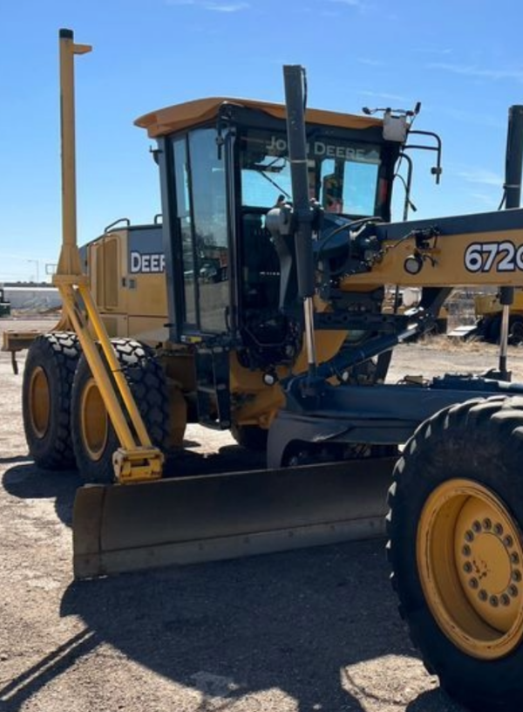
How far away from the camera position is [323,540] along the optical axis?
205 inches

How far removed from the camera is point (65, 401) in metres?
7.61

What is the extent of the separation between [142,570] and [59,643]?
0.81 m

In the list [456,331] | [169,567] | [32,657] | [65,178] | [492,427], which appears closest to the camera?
[492,427]

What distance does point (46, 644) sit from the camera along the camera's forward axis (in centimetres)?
405

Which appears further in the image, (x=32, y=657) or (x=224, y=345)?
(x=224, y=345)

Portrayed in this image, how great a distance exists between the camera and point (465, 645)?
11.0ft

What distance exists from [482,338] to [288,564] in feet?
76.2

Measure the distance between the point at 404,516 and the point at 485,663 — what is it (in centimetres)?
65

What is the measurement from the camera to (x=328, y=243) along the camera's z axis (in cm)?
537

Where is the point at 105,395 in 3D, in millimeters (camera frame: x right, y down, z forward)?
(-957, 243, 5465)

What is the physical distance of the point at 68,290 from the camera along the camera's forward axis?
232 inches

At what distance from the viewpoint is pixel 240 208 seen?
620 cm

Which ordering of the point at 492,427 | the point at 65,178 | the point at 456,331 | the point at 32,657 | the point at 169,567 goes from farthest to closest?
the point at 456,331, the point at 65,178, the point at 169,567, the point at 32,657, the point at 492,427

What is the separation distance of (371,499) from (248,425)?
2.51 metres

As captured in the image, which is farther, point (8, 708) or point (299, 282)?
point (299, 282)

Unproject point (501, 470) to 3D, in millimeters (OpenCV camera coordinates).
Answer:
(855, 408, 3184)

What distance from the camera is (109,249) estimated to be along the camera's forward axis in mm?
8586

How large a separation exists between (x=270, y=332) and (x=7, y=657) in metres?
3.08

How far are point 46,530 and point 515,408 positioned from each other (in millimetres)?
3635

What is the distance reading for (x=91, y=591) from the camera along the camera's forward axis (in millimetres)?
4715

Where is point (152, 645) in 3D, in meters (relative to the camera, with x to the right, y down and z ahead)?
(-0.49, 1.30, 4.03)

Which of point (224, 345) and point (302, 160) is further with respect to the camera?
point (224, 345)
